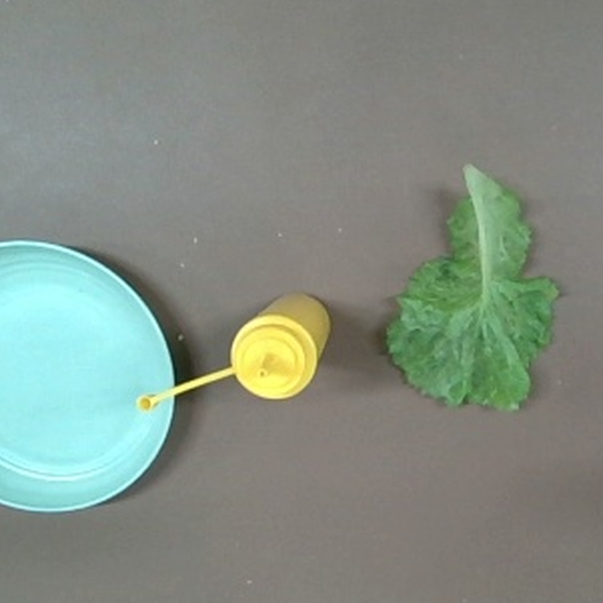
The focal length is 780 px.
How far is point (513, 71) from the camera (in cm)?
53.2
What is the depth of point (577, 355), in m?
0.574
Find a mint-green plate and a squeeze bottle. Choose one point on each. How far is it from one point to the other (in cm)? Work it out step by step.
Mint-green plate: pixel (37, 375), depth ≈ 57.1 cm
Squeeze bottle: pixel (277, 349), depth ≈ 41.9 cm
Offset in the image plane ≈ 20.7 cm
Depth offset = 57.1 − 41.9 = 15.2 cm
Distance = √(offset in the image plane² + depth offset²) = √(20.7² + 15.2²) = 25.7 cm
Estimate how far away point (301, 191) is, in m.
0.549
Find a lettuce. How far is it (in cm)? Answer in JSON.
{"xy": [475, 311], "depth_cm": 54.5}
